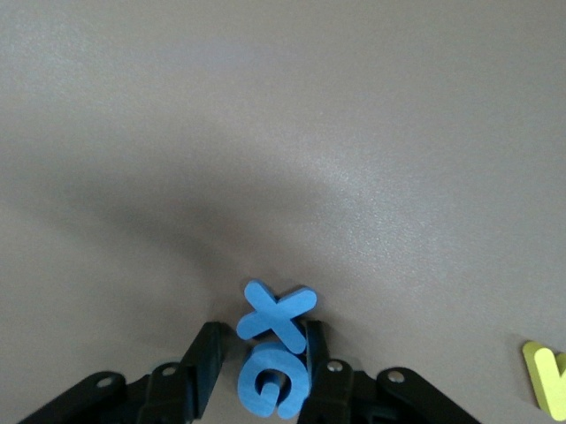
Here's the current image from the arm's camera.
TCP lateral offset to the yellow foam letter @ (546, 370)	Right 12.5 cm
